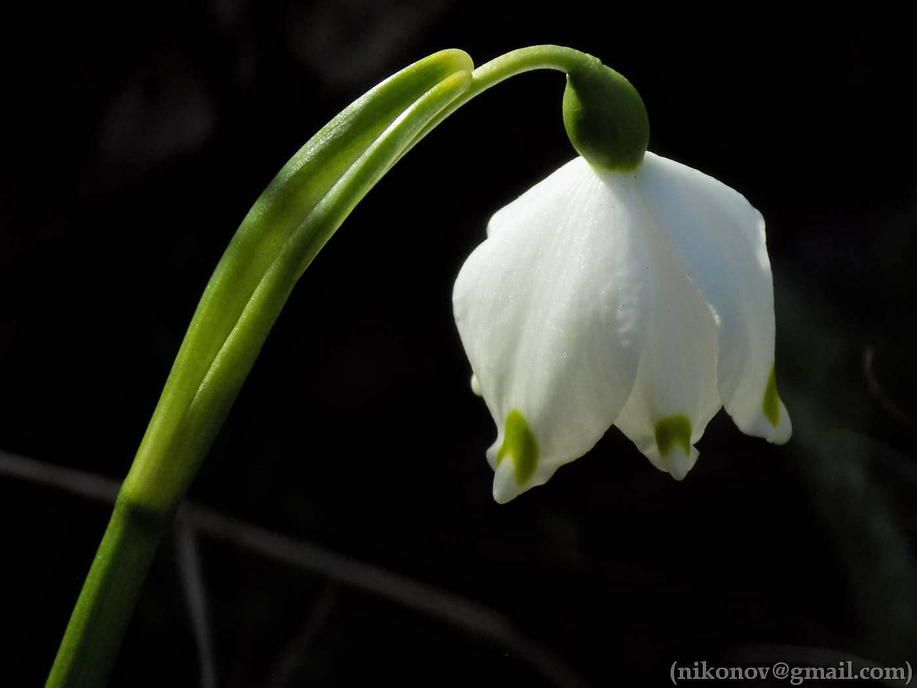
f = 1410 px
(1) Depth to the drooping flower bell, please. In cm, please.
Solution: 8.6 centimeters
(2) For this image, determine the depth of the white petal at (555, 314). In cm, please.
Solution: 8.8 centimeters
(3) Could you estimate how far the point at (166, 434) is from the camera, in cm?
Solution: 8.8 centimeters
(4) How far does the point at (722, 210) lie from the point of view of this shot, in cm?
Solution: 9.2 centimeters
